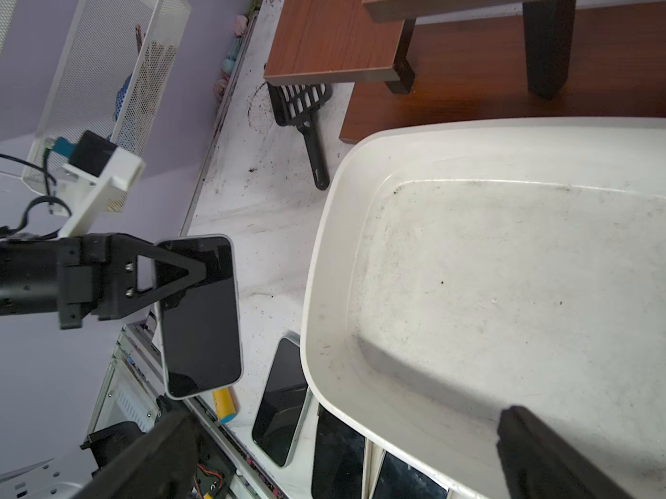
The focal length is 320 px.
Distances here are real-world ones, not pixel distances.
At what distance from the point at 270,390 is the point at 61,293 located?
0.296 meters

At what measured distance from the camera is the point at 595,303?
11.07 inches

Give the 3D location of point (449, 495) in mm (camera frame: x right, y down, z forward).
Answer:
(119, 233, 324)

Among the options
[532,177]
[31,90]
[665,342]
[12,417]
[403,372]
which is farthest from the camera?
[12,417]

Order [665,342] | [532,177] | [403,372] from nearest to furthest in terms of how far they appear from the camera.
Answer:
[665,342] < [532,177] < [403,372]

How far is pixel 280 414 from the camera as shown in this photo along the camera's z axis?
1.492 feet

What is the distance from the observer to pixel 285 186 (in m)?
0.523

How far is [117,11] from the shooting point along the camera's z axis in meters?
0.492

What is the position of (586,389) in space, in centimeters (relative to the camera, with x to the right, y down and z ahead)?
(22.3, 11.6, 27.6)

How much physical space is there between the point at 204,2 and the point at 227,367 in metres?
0.646

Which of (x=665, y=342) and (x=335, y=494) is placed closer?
(x=665, y=342)

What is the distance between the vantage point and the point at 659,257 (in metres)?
0.261

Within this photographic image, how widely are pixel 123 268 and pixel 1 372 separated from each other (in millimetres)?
522

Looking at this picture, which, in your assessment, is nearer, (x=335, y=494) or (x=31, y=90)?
(x=335, y=494)

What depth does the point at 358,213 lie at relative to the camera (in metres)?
0.408

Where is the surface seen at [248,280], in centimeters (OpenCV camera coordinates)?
(-14.0, 4.8, 53.9)

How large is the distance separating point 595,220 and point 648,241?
41 mm

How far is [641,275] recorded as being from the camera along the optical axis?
0.266 meters

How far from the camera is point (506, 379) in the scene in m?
0.311

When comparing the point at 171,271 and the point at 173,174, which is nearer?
the point at 171,271

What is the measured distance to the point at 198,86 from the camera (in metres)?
0.665

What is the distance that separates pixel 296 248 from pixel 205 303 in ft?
0.611

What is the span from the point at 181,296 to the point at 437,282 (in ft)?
0.886
